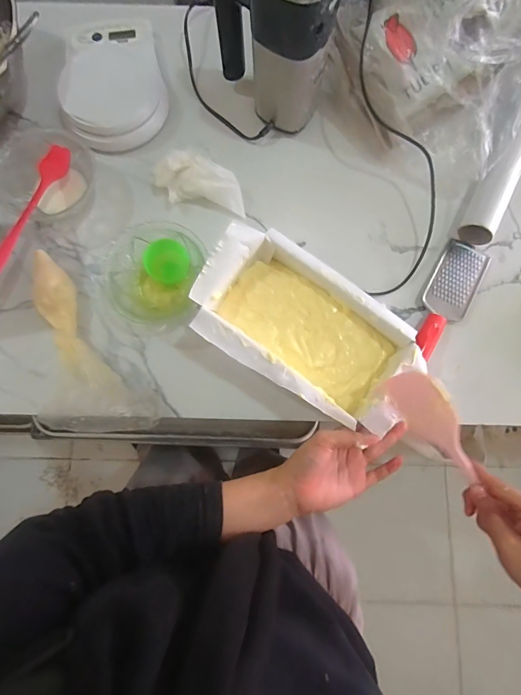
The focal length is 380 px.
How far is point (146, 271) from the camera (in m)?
0.445
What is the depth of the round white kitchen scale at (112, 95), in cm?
52.2
